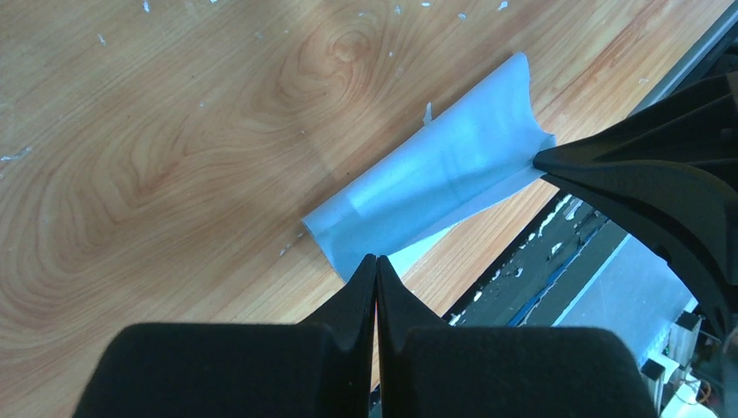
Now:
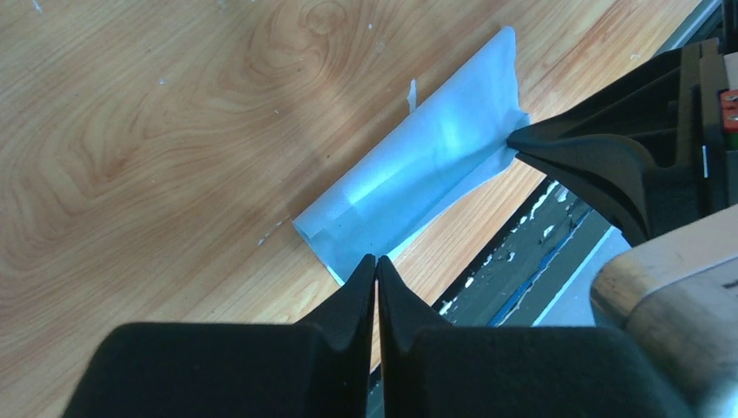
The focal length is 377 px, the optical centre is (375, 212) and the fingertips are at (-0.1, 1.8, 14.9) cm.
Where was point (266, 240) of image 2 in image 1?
[287, 251]
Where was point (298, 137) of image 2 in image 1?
[321, 154]
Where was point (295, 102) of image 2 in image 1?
[319, 123]
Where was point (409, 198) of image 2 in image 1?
[416, 208]
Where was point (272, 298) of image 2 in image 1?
[291, 305]
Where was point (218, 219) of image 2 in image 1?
[244, 229]
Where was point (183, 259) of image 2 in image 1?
[211, 266]
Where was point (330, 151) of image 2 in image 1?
[349, 168]
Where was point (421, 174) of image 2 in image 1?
[430, 187]
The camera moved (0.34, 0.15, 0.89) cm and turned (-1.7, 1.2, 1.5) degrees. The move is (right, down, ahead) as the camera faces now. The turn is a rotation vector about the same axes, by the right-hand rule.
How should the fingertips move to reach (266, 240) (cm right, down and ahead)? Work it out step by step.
In image 1: (287, 251)
Lens distortion: small
Without the rotation = (287, 251) rotated by (1.7, -1.2, -1.5) degrees = (280, 242)
Shift in x = 280 - 266 = 14 px
Pixels from centre = 280 - 375 = -95 px
Depth = (focal length * move right - pixels from centre * move ahead) / shift = (377 * 0.34 - (-95) * 0.89) / 14 = (128.18 - (-84.55)) / 14 = 212.73 / 14 = 15.2 cm
Right of the camera = (x - centre x) * depth / focal length = (266 - 375) * 15.2 / 377 = -4.4 cm
Down from the camera = (y - centre y) * depth / focal length = (240 - 212) * 15.2 / 377 = 1.1 cm
Offset = (right, down, depth) - fingertips = (-4.4, 1.1, 15.2) - (-0.1, 1.8, 14.9) = (-4.3, -0.7, 0.3) cm
If I closed now, would that point be between the fingertips? maybe
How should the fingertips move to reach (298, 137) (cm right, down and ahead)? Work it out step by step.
In image 1: (321, 154)
Lens distortion: small
Without the rotation = (321, 154) rotated by (1.7, -1.2, -1.5) degrees = (311, 144)
Shift in x = 311 - 298 = 13 px
Pixels from centre = 311 - 375 = -64 px
Depth = (focal length * move right - pixels from centre * move ahead) / shift = (377 * 0.34 - (-64) * 0.89) / 13 = (128.18 - (-56.96)) / 13 = 185.14 / 13 = 14.2 cm
Right of the camera = (x - centre x) * depth / focal length = (298 - 375) * 14.2 / 377 = -2.9 cm
Down from the camera = (y - centre y) * depth / focal length = (137 - 212) * 14.2 / 377 = -2.8 cm
Offset = (right, down, depth) - fingertips = (-2.9, -2.8, 14.2) - (-0.1, 1.8, 14.9) = (-2.8, -4.6, -0.7) cm
If I closed now, would that point be between the fingertips? no
